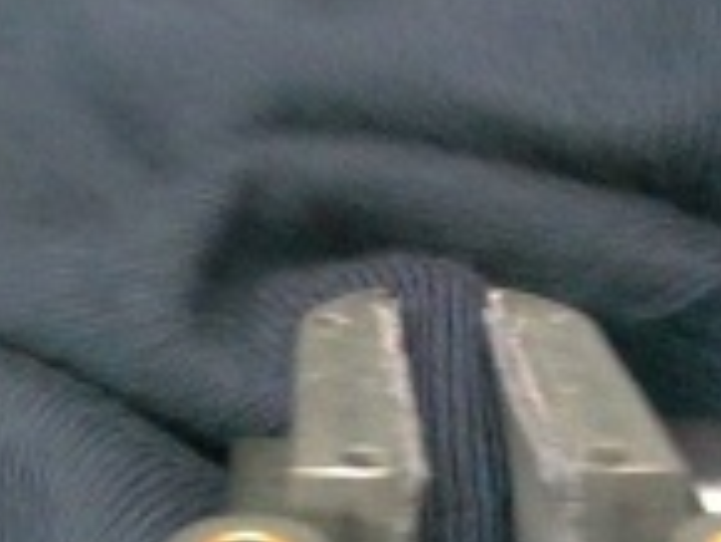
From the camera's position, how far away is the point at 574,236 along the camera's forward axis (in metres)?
0.128

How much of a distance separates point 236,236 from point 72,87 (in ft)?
0.176

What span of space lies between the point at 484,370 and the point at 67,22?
119 millimetres

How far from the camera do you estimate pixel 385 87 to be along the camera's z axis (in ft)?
0.513

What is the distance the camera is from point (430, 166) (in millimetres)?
143

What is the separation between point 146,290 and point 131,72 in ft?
0.182

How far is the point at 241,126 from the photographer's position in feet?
0.536

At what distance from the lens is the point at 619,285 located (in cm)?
12.5

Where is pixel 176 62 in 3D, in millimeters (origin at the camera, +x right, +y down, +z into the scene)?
(-30, -33, 174)

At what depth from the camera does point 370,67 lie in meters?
0.161

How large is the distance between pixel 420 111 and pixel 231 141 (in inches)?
1.18

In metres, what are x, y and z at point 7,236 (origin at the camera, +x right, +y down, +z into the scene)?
(-0.054, -0.005, 0.166)

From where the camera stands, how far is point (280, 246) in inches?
5.75

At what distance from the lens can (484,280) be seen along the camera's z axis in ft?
0.415

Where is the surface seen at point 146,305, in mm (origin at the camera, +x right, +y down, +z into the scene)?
(-26, 4, 133)

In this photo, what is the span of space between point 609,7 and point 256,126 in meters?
0.054

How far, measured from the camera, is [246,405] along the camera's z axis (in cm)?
11.7
